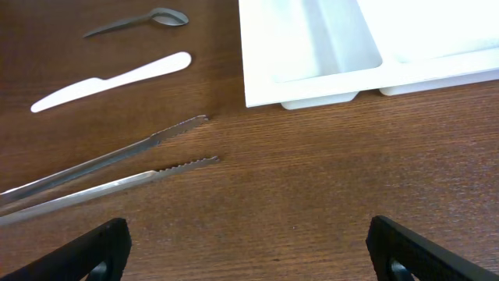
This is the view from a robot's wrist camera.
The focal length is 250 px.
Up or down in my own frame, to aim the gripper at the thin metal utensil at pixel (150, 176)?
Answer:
To aim directly at the thin metal utensil at pixel (150, 176), the end effector must shift, in its own frame, down.
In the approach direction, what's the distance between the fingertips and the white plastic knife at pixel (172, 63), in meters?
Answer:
It's 0.193 meters.
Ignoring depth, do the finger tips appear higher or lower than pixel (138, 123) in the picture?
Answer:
In the picture, the finger tips appear lower than pixel (138, 123).
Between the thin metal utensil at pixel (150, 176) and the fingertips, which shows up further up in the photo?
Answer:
The thin metal utensil at pixel (150, 176) is further up in the photo.
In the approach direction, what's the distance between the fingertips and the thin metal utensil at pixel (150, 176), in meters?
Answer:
It's 0.099 meters.
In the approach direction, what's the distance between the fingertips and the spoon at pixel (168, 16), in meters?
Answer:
It's 0.251 meters.
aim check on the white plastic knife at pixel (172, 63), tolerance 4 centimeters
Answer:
No.
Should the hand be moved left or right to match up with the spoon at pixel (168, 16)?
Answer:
Hmm, left.
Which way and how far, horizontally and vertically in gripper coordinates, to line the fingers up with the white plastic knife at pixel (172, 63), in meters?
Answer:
Move 0.079 meters to the left and 0.030 meters up.
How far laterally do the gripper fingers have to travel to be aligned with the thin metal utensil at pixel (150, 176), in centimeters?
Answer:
Should be 8.0 centimeters to the left.
